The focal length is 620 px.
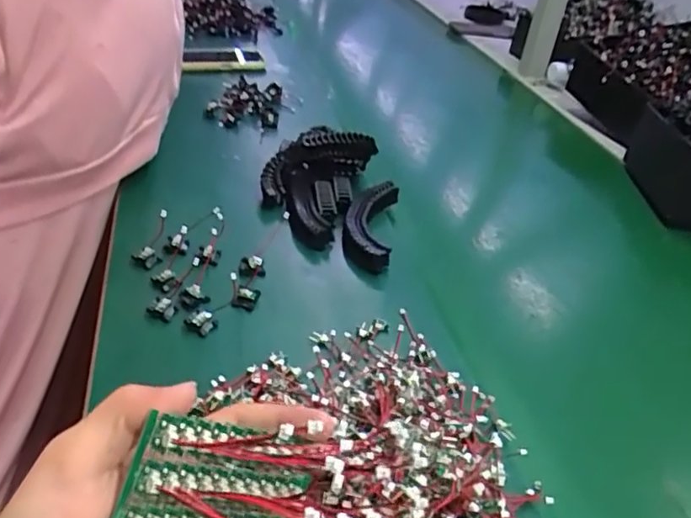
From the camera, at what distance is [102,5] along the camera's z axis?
55.2cm

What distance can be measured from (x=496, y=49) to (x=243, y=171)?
97.2 cm

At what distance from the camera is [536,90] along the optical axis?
4.046ft

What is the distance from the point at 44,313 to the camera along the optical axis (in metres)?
0.664

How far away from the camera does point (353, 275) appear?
1.979ft

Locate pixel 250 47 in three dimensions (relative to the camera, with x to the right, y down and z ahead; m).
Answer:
(-0.179, -0.395, 1.143)

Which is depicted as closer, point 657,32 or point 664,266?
point 664,266

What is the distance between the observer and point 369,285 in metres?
0.586

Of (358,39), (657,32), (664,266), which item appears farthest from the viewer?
(358,39)

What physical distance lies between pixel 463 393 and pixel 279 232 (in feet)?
0.885

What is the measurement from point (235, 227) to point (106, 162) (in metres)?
0.148

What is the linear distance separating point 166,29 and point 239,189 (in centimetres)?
19.3

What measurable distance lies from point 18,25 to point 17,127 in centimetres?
8.7

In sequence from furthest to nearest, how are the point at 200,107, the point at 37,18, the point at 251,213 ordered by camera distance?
the point at 200,107
the point at 251,213
the point at 37,18

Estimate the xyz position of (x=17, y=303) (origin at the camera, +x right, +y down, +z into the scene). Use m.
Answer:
(-0.353, 0.048, 0.637)

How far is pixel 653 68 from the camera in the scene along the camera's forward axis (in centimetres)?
97.3

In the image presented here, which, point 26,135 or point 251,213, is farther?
point 251,213

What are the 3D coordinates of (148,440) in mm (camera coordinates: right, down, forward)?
(-73, 67, 224)

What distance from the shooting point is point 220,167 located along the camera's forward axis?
0.769 m

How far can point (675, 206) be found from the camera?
0.851 meters

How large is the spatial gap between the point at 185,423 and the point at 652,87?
3.144 feet

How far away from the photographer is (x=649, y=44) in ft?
3.301

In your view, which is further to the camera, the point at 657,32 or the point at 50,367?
the point at 657,32
